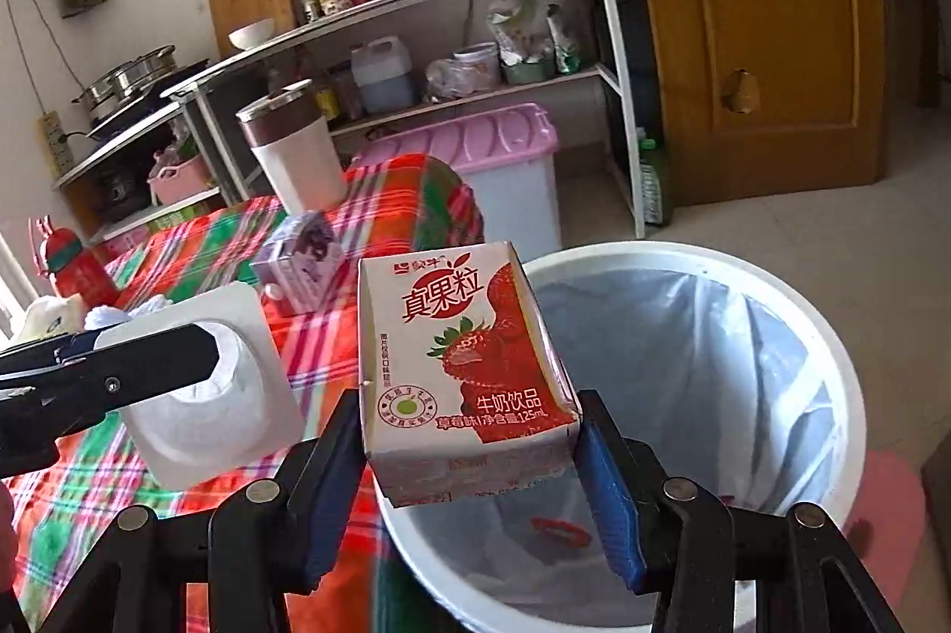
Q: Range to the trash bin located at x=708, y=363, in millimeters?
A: 269 millimeters
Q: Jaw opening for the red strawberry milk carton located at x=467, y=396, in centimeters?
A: 5.0 centimeters
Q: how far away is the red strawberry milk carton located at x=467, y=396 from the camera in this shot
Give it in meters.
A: 0.108 meters
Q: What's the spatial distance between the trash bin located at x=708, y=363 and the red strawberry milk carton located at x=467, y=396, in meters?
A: 0.227 meters
